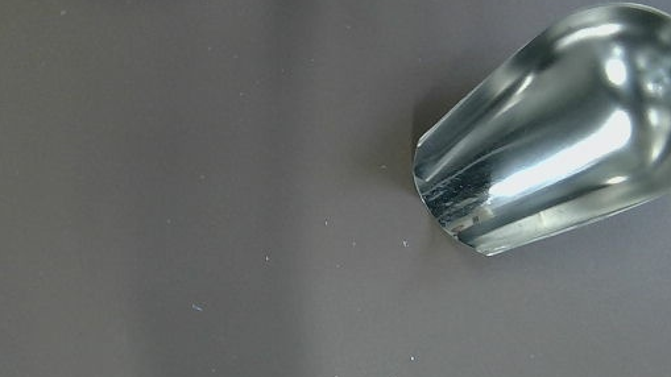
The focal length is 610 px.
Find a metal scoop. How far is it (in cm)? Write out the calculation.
Position in the image: (595, 120)
Opposite edges: (570, 16), (640, 202)
Span in the image = √((640 − 570)² + (202 − 16)²) = 199 px
True span ≈ 9.6 cm
Depth = focal length × true span ÷ span in the image = 610 × 9.6 ÷ 199 = 29.4 cm
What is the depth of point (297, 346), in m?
0.332
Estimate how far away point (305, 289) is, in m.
0.331
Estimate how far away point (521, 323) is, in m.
0.331
